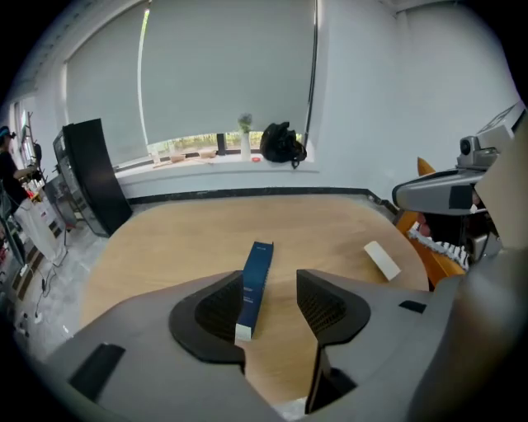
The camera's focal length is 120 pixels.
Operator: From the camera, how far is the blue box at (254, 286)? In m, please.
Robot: 0.190 meters
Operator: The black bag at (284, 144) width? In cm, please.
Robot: 33.0 centimeters
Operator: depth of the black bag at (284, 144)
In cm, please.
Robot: 95.1 centimeters
